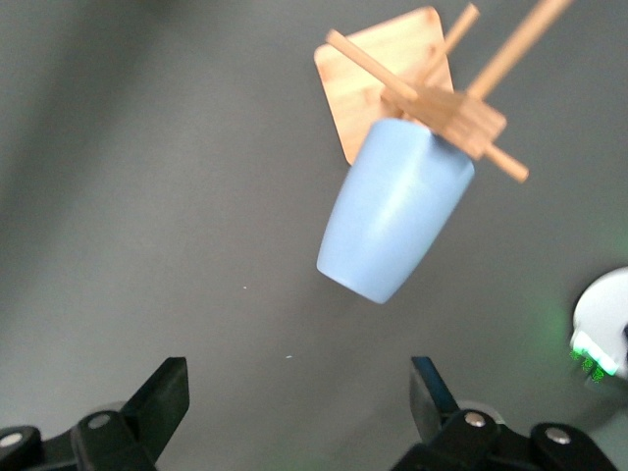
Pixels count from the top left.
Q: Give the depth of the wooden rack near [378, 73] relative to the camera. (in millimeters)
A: approx. 287 millimeters
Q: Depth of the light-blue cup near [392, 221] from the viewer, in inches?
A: approx. 8.9 inches
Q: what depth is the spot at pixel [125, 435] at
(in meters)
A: approx. 0.099 meters
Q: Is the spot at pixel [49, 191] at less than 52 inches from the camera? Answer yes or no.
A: yes
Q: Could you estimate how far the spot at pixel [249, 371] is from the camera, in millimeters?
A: approx. 715 millimeters
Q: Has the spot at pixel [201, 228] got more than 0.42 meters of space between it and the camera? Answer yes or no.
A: yes
